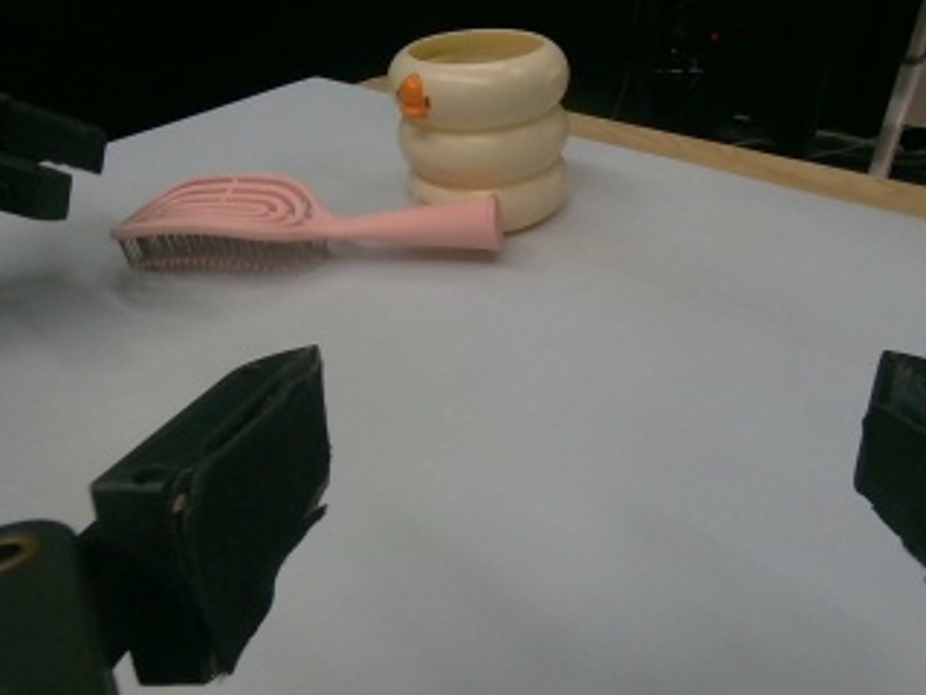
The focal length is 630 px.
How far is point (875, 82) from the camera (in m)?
1.631
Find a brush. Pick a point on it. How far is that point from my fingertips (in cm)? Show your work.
Where the fingertips would meet: pixel (578, 383), depth ~ 11.2 cm
Brush: pixel (250, 218), depth ~ 34.9 cm
Ahead = object depth - fingertip depth = 34.9 - 11.2 = 23.7 cm
Right of the fingertips ~ -16.3 cm
Down from the fingertips ~ -7.8 cm
Straight-line distance = sqrt(ahead**2 + right**2 + down**2) = sqrt(23.7**2 + (-16.3)**2 + (-7.8)**2) = 29.8 cm
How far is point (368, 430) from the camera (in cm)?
25.9
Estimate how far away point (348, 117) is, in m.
0.566
